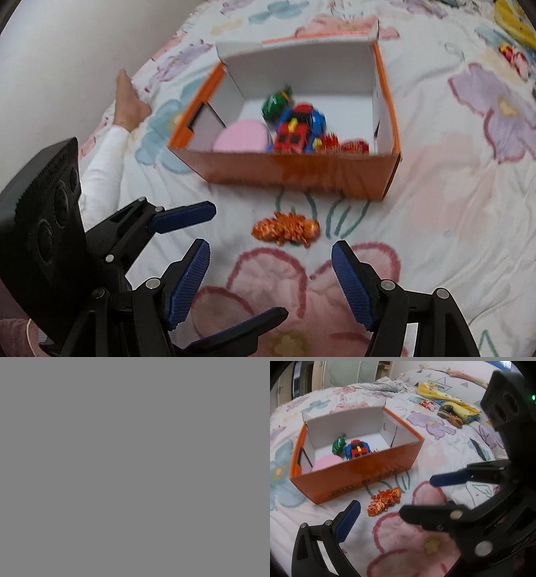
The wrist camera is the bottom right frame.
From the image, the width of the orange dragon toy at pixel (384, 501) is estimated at 3.3 centimetres.
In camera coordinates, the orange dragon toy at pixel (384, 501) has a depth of 16.4 centimetres.
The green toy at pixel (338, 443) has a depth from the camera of 18.6 centimetres.
